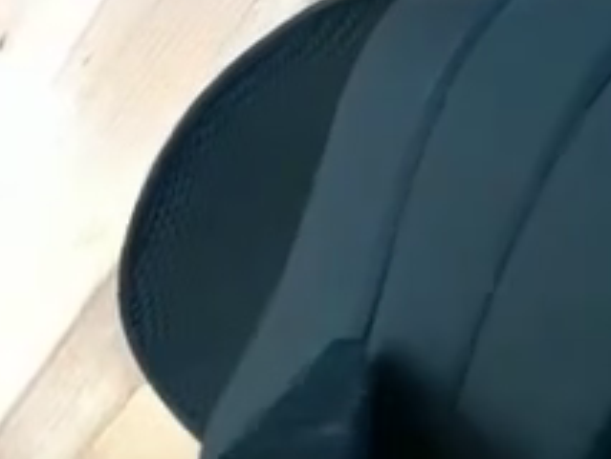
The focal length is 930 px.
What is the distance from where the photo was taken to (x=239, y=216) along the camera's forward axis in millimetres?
144

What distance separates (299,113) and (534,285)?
0.06m

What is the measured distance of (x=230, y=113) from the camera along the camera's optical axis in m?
0.14

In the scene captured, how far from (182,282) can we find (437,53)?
0.198 ft

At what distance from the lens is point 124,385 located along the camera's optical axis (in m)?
0.22

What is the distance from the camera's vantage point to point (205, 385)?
147mm

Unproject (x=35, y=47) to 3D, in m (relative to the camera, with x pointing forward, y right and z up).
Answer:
(0.265, -0.077, 0.052)

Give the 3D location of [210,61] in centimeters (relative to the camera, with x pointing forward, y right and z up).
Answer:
(21.5, -2.2, 3.9)

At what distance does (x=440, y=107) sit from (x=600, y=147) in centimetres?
2.3

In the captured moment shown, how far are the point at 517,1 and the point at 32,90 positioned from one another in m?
0.19

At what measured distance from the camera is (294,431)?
7.9cm

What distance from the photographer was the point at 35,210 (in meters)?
0.25

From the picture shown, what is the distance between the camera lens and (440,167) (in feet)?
0.34

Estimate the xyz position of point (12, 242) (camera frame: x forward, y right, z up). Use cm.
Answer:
(26.0, -8.2, -0.3)

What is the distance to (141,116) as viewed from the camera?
229mm

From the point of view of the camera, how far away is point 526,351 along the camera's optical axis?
86mm

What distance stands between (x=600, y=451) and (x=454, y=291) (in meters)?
0.03
